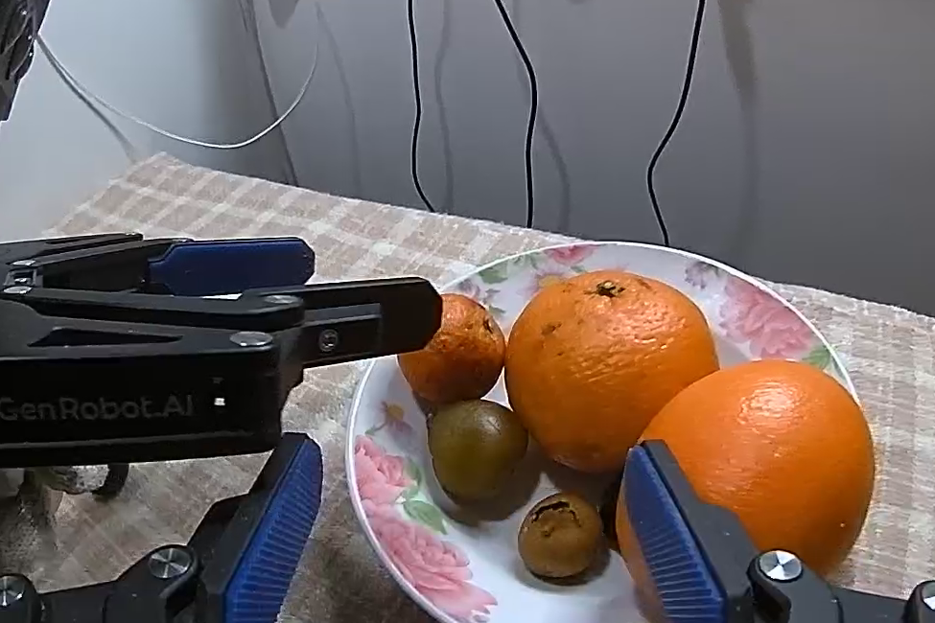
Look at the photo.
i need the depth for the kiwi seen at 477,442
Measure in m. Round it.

0.18

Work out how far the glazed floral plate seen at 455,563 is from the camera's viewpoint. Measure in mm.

160

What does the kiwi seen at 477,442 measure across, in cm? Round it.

3

